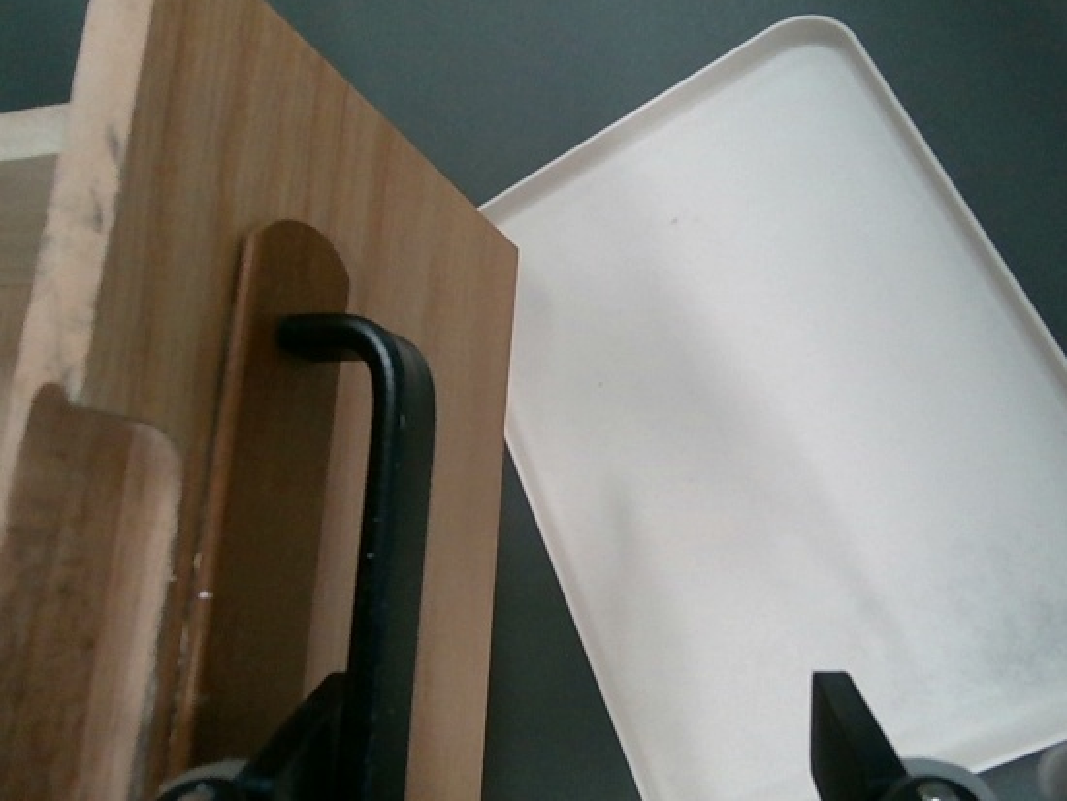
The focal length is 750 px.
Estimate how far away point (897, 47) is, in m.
0.404
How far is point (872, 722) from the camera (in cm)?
11.4
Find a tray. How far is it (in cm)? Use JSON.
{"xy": [808, 443], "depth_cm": 38.4}
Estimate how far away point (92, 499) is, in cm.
13.1
